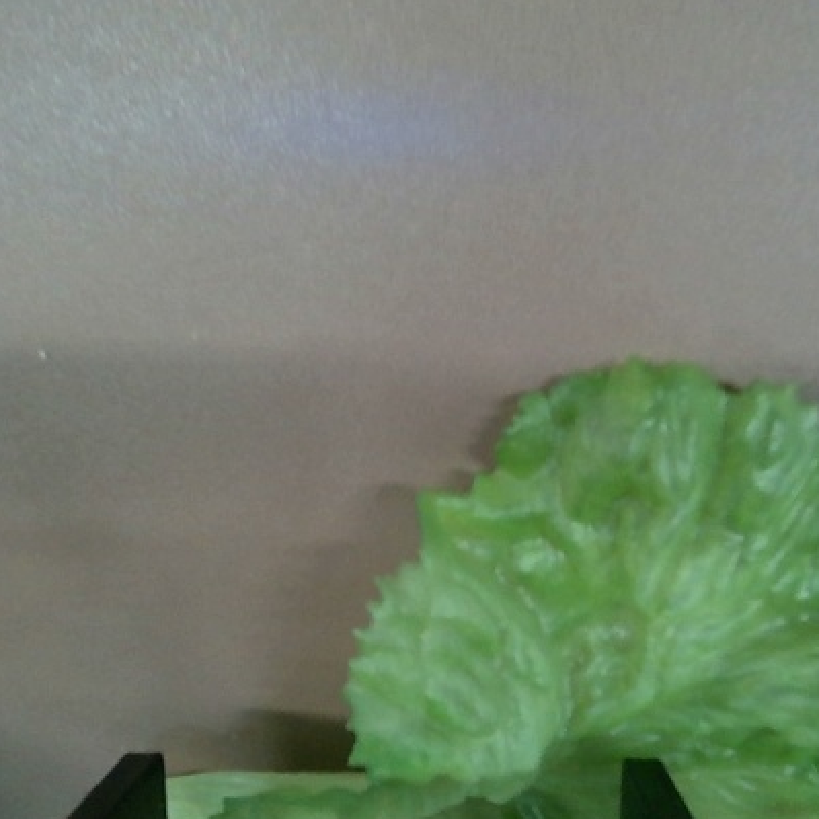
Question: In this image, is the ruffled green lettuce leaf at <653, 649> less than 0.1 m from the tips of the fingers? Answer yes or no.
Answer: Yes.

